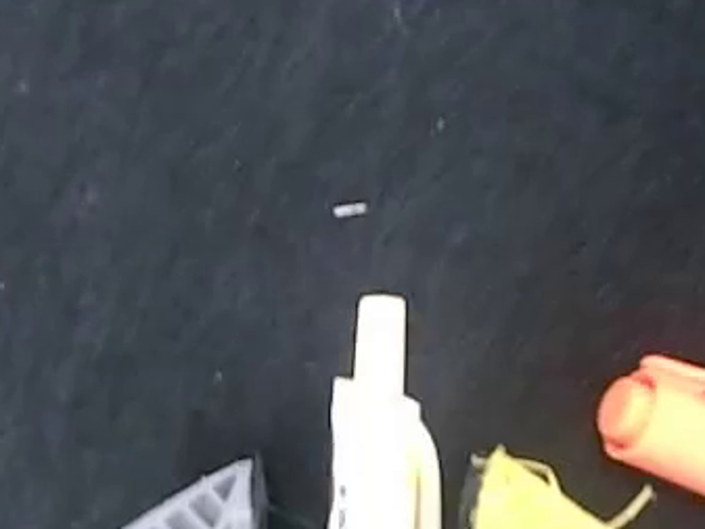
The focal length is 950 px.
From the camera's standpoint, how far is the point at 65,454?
0.421ft

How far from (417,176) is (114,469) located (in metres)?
0.06

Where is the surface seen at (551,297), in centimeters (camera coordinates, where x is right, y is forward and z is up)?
(2.9, 14.0, -0.5)

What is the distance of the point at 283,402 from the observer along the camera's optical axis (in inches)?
5.32

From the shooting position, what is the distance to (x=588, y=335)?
0.14m

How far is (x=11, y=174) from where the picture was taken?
12.7 cm

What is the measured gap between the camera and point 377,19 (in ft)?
0.44

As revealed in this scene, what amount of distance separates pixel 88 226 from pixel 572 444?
0.08m

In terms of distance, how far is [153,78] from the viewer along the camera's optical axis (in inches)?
5.10

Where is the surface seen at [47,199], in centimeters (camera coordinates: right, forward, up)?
(-4.2, 12.8, 0.9)

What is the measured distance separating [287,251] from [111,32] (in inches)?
1.49

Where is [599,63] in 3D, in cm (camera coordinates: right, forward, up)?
(3.5, 13.8, 2.9)

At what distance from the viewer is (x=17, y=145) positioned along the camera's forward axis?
0.415ft

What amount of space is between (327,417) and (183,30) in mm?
58

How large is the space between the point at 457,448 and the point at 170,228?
0.172 feet

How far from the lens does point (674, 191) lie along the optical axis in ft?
0.46

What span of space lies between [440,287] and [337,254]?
1.6cm

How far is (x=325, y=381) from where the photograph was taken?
0.445 ft
